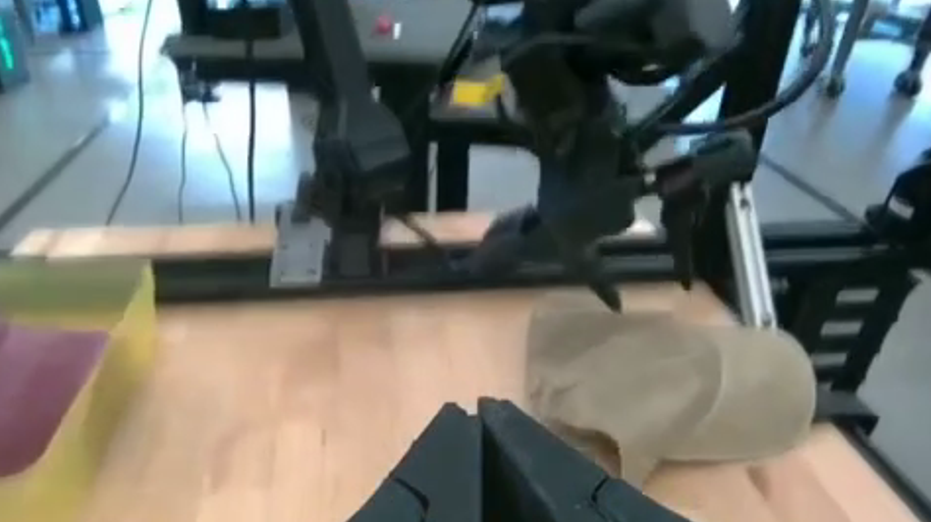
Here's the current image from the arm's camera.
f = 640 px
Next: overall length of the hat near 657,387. 8.1 in
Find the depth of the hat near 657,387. 17.6 in
